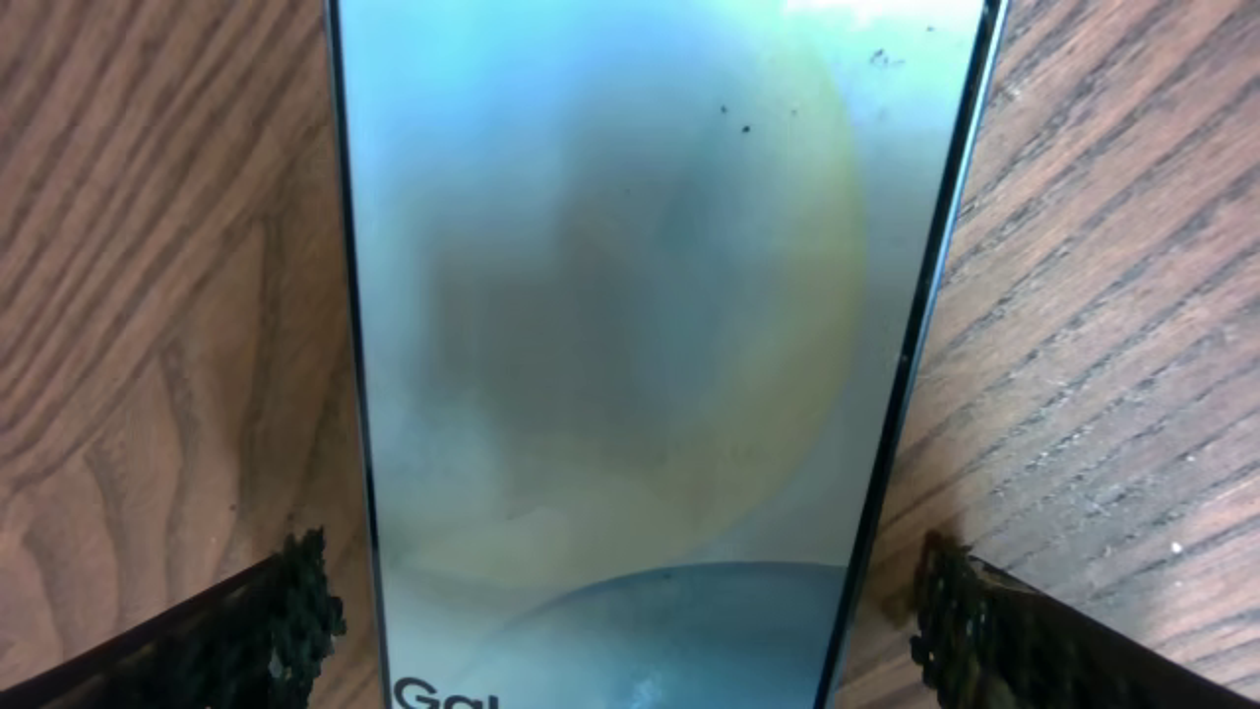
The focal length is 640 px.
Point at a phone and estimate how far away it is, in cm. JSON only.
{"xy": [654, 174], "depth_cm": 7.2}
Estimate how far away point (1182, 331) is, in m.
0.079
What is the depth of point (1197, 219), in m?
0.074
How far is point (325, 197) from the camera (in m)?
0.092
